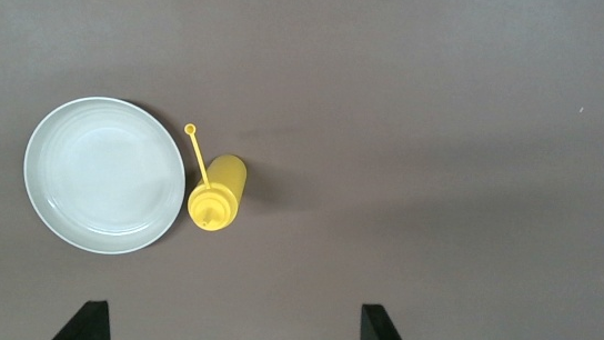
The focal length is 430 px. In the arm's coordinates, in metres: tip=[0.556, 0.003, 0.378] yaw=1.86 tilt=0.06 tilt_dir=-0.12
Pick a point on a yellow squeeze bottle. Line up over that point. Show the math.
Yellow squeeze bottle: at (213, 202)
Spot straight below the gripper: (262, 152)
Offset right in the picture ~ -0.042 m
Offset up in the picture ~ -0.023 m
Picture right, in the arm's axes = (cos(yaw), sin(yaw)) = (cos(1.86), sin(1.86)) = (-0.285, 0.958)
Picture up, in the arm's axes = (-sin(yaw), cos(yaw)) = (-0.958, -0.285)
Move = offset right * picture right + offset up * picture up = -0.042 * (-0.285, 0.958) + (-0.023) * (-0.958, -0.285) = (0.034, -0.034) m
Goal = tip + move = (0.556, 0.003) + (0.034, -0.034) = (0.590, -0.031) m
Length of the move = sqrt(0.034**2 + (-0.034)**2) = 0.048 m
Already lined up (within 0.02 m)? 0.048 >= 0.02, so no
